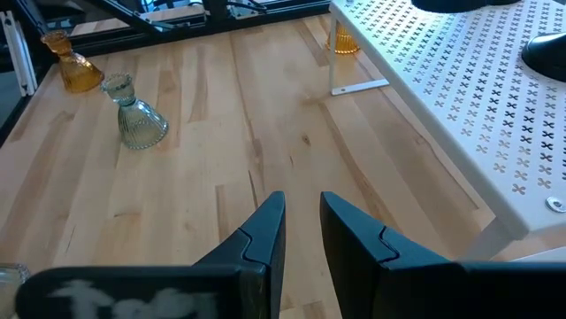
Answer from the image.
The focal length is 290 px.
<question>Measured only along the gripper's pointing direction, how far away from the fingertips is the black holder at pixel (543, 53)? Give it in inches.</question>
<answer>About 6.0 inches along the axis.</answer>
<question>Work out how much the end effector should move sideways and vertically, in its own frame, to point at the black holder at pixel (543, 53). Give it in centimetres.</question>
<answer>The in-plane displacement from the gripper axis to the black holder at pixel (543, 53) amounts to 20.3 centimetres right and 5.4 centimetres up.</answer>
